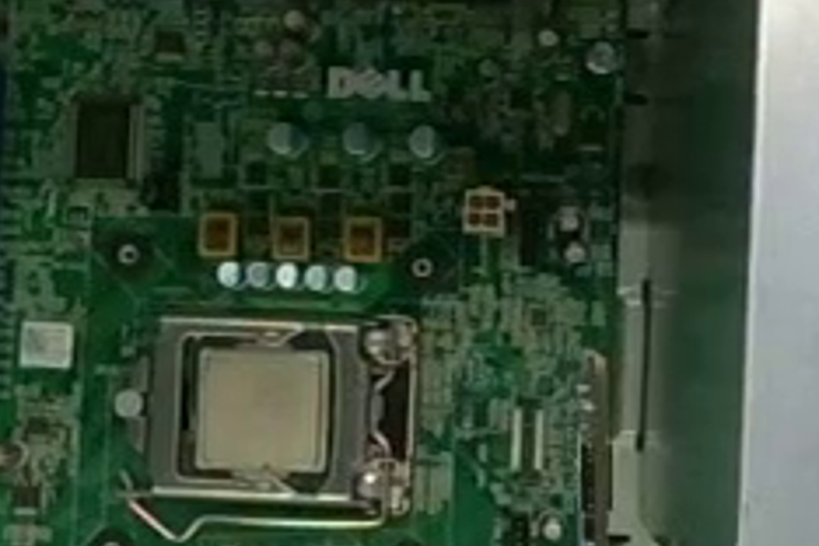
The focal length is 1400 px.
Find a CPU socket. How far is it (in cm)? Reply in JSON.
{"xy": [267, 411], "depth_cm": 34.6}
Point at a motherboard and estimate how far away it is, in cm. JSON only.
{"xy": [134, 358], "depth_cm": 35.1}
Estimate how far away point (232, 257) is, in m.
0.351
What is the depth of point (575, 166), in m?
0.355
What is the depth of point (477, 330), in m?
0.352
